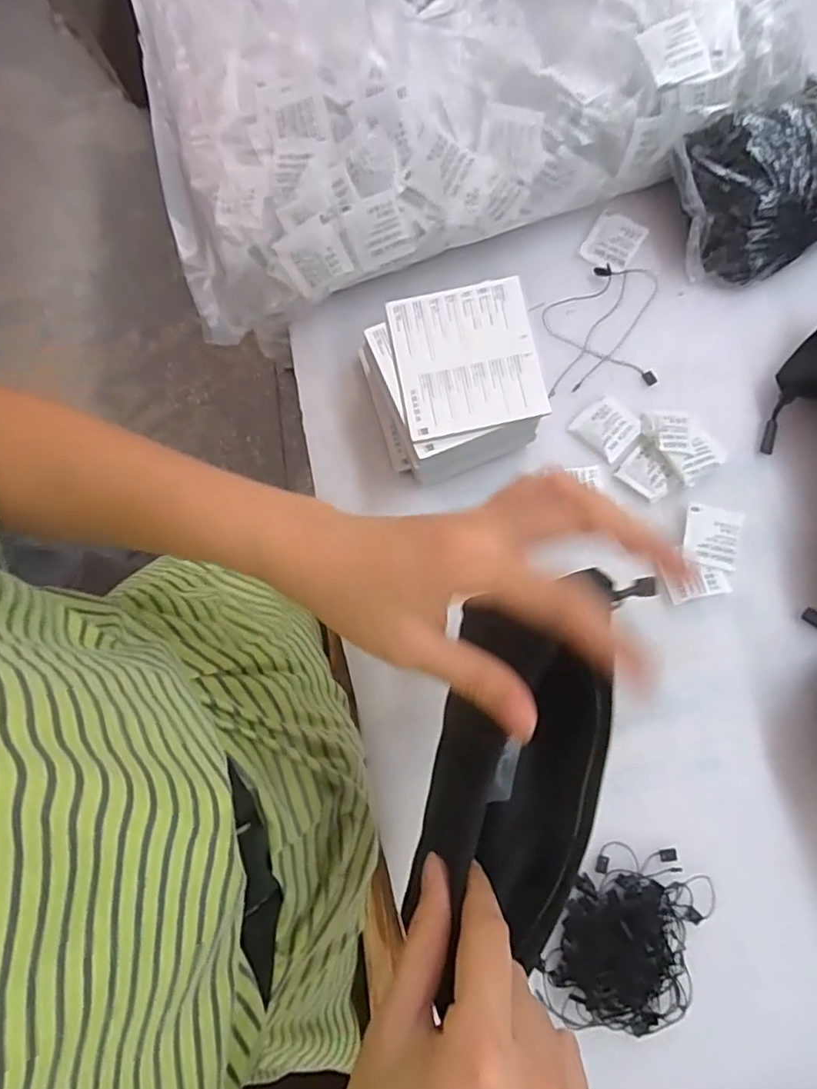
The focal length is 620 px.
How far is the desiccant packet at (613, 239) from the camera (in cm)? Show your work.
Endpoints: (626, 216), (595, 270)
True size ≈ 4.8 cm
Apparent size = √((626 - 595)² + (270 - 216)²) = 62 px
Distance = focal length · true size / apparent size = 620 · 4.8 / 62 = 48.0 cm
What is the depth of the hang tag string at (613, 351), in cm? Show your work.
Endpoints: (645, 269), (646, 386)
True size ≈ 8.8 cm
Apparent size = √((646 - 645)² + (386 - 269)²) = 117 px
Distance = focal length · true size / apparent size = 620 · 8.8 / 117 = 46.6 cm
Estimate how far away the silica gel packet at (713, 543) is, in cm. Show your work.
Endpoints: (714, 506), (703, 570)
True size ≈ 4.5 cm
Apparent size = √((714 - 703)² + (570 - 506)²) = 65 px
Distance = focal length · true size / apparent size = 620 · 4.5 / 65 = 42.9 cm
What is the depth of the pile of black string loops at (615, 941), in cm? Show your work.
Endpoints: (625, 845), (625, 1035)
True size ≈ 11.4 cm
Apparent size = 1035 - 845 = 190 px
Distance = focal length · true size / apparent size = 620 · 11.4 / 190 = 37.2 cm
